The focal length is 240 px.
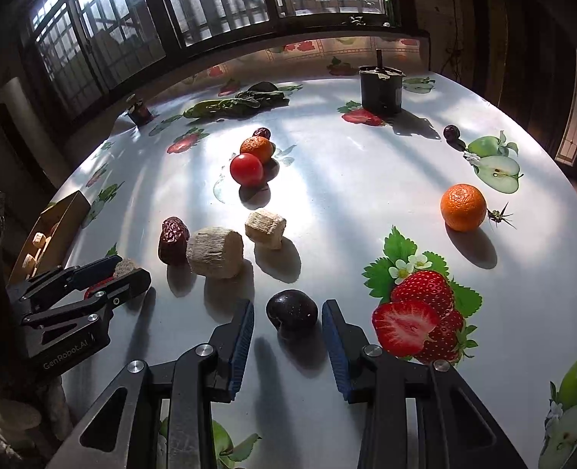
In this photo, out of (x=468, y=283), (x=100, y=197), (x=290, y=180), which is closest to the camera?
(x=468, y=283)

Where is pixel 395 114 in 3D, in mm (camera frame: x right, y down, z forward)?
(143, -162, 261)

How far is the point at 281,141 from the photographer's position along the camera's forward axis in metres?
0.25

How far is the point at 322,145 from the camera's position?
0.23m

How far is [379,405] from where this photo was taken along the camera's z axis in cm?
4.9

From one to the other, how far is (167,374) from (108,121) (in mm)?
1801

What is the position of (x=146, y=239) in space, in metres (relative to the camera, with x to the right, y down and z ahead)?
(-0.136, 0.003, 0.195)

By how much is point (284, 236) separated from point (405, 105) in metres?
0.28

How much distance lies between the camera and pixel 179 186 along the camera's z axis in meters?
0.24

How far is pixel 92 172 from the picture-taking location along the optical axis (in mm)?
403

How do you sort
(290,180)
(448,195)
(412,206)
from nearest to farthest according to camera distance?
(448,195), (412,206), (290,180)

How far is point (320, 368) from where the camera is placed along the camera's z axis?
106 mm

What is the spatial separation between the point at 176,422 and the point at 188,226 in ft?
0.56

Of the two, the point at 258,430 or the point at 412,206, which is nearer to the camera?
the point at 258,430

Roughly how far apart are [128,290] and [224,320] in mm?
76

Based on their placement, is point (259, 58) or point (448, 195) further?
point (259, 58)

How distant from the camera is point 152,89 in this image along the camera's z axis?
100.3 centimetres

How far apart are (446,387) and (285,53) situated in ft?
2.01

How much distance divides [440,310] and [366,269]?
52 millimetres

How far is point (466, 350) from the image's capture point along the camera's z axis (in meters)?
0.09

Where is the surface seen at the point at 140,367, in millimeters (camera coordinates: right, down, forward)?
(-52, 46, 60)

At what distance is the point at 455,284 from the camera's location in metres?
0.12

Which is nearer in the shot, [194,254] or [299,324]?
[299,324]
